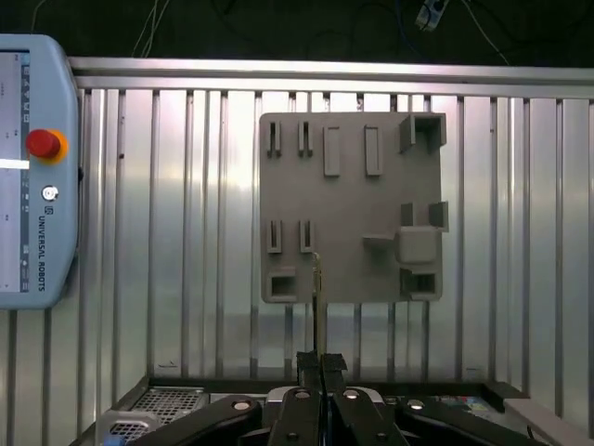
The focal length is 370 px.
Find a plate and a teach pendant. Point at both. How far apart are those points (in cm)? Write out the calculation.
Plate: at (353, 205), depth ≈ 42.0 cm
Teach pendant: at (28, 177), depth ≈ 39.1 cm
Gap across the image ≈ 35.4 cm
Depth gap = 42.0 − 39.1 = 2.9 cm
Distance = √(gap across the image² + depth gap²) = √(35.4² + 2.9²) = 35.5 cm
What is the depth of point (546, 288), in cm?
42.8
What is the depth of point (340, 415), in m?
0.104
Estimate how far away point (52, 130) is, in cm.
38.9
